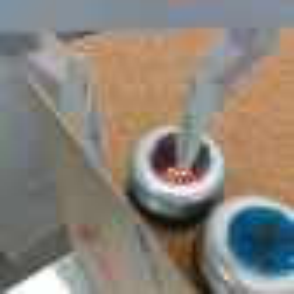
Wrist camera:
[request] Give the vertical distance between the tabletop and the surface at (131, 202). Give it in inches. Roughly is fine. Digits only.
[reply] 0
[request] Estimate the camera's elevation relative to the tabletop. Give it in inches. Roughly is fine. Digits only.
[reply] 9
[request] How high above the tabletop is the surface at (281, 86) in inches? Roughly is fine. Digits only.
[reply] 0
